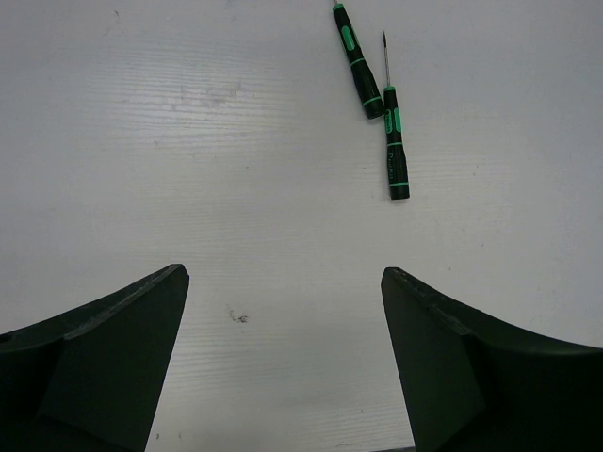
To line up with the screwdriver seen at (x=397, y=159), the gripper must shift right.
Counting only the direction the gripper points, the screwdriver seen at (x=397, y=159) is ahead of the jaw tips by 16.6 cm.
